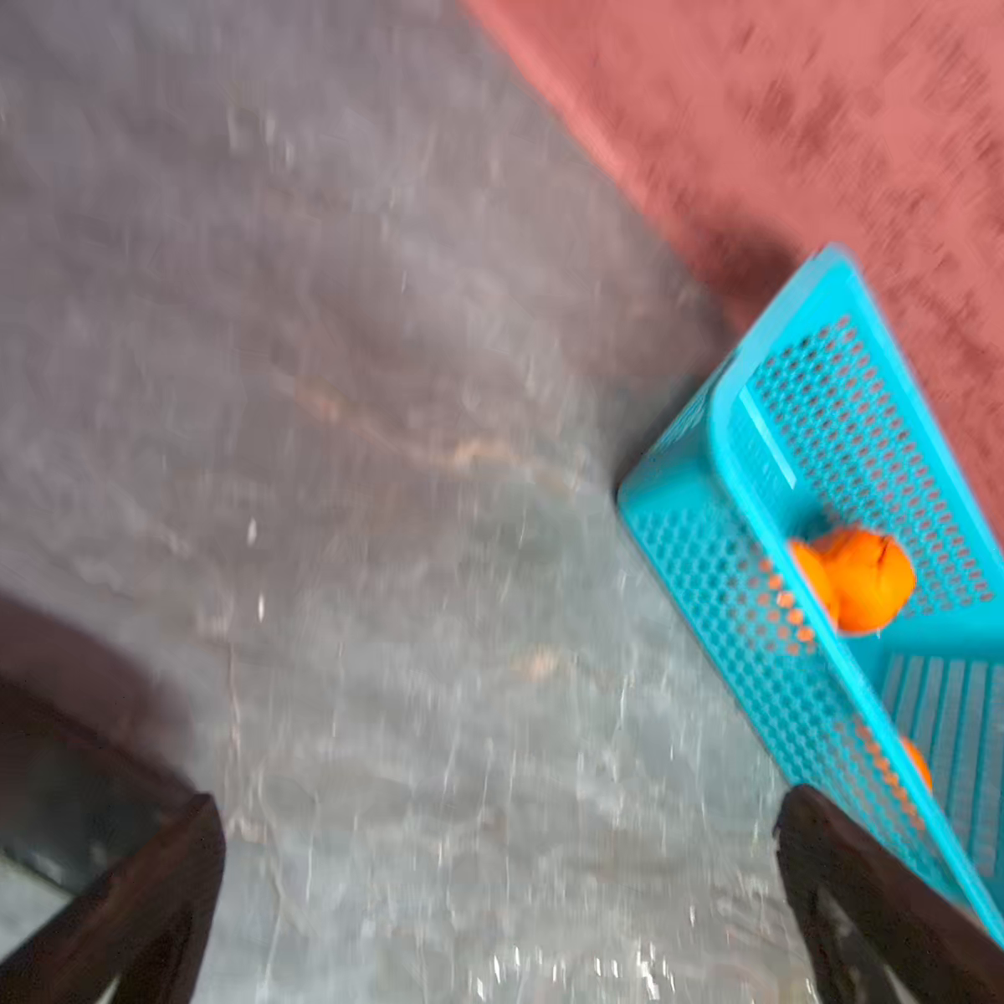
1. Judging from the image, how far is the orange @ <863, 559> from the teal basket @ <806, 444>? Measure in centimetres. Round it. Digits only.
10
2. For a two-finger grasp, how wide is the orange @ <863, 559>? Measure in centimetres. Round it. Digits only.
6
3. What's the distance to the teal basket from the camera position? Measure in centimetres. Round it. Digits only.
47
